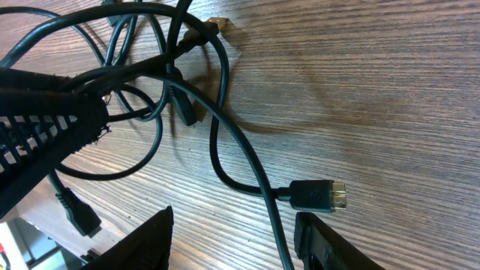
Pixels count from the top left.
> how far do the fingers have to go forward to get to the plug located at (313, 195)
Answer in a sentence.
Along where the gripper points, the separation between its tips and the plug located at (313, 195) is 2.4 cm.
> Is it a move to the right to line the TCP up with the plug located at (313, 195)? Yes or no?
yes
